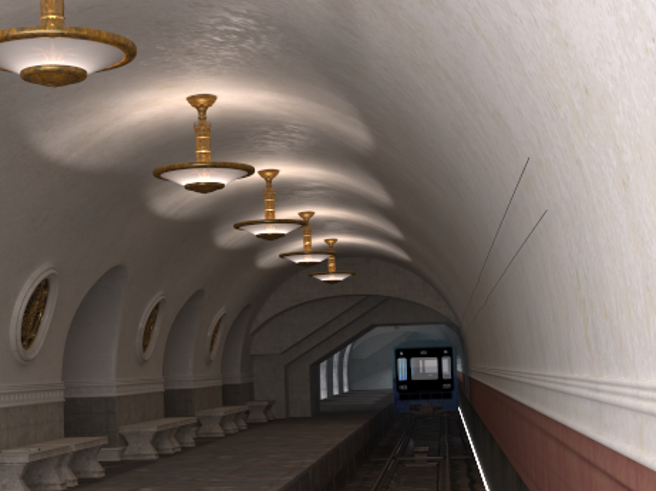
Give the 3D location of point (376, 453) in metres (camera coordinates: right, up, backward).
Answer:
(1.28, -5.52, -33.46)

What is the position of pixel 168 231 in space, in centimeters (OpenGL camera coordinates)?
(-236, 21, -1858)

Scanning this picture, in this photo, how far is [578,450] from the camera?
607 centimetres

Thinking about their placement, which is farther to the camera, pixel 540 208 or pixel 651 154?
pixel 540 208

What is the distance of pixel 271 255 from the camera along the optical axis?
87.0ft

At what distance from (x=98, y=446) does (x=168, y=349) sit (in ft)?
30.0

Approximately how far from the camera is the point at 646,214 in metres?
3.46

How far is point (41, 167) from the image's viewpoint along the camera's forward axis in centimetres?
1260

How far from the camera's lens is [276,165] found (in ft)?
55.4

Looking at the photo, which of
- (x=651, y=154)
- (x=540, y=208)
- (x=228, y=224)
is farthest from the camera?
(x=228, y=224)

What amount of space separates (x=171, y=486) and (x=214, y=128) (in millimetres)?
4119

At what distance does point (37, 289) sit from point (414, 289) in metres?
17.0

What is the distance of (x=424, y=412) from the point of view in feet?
138

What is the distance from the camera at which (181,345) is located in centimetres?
2503

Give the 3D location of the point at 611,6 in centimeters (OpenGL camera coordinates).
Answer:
(69, 58, -314)

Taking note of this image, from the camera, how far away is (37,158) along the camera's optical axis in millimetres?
12309

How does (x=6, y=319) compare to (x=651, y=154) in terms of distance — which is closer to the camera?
(x=651, y=154)

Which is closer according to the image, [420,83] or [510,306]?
[420,83]

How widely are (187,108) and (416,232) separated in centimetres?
705

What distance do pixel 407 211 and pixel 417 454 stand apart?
1513cm

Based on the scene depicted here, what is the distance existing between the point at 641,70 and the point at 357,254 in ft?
90.1

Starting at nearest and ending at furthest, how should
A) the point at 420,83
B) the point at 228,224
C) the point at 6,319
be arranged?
1. the point at 420,83
2. the point at 6,319
3. the point at 228,224

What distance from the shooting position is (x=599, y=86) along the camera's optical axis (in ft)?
11.9
